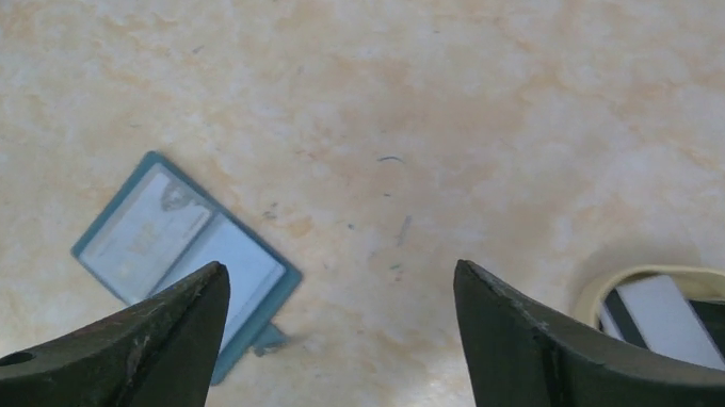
Horizontally, the beige oval tray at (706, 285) is offset from the gripper to the right.
